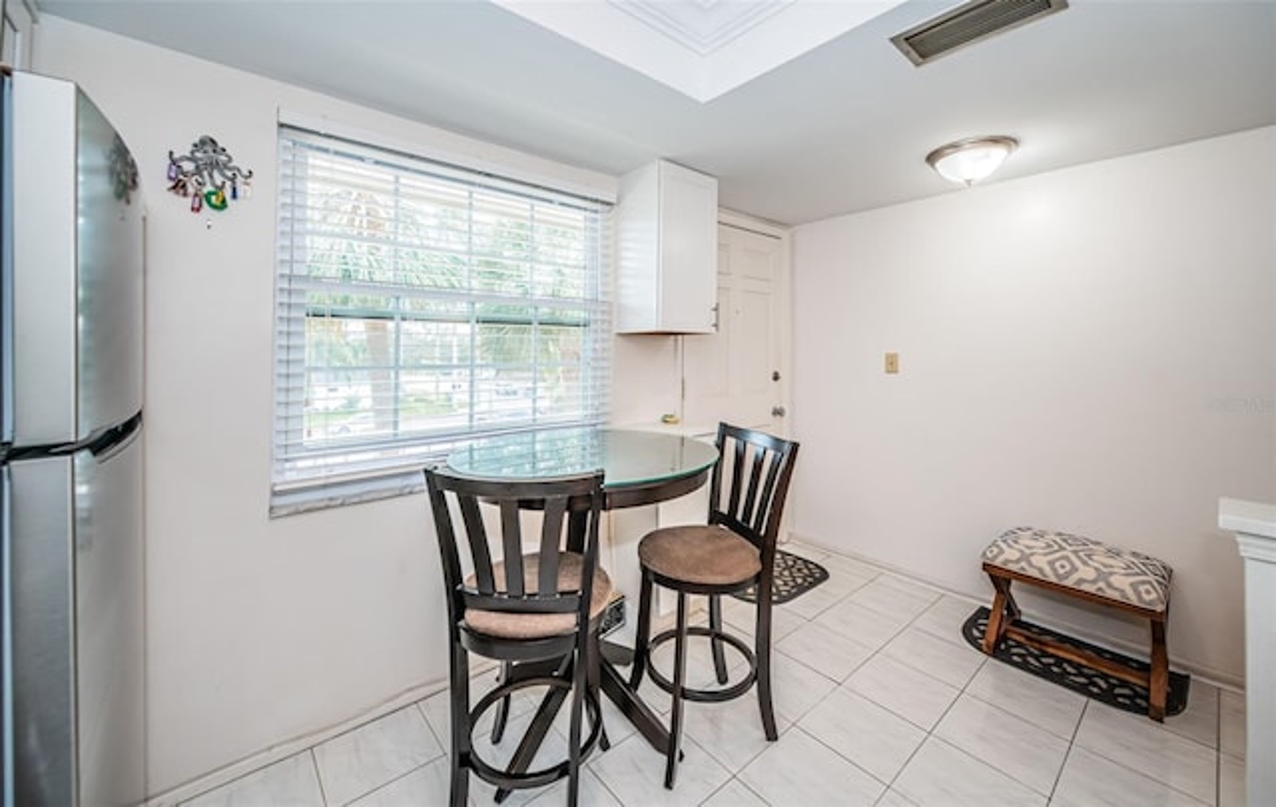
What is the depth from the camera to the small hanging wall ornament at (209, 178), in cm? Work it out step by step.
Edges: (171, 149), (233, 201)
Real size parallel to the image plane ≈ 24.9 cm
Size in the image = √((233 − 171)² + (201 − 149)²) = 81 px
Focal length ≈ 510 px
Depth = focal length × real size ÷ size in the image = 510 × 24.9 ÷ 81 = 156.8 cm
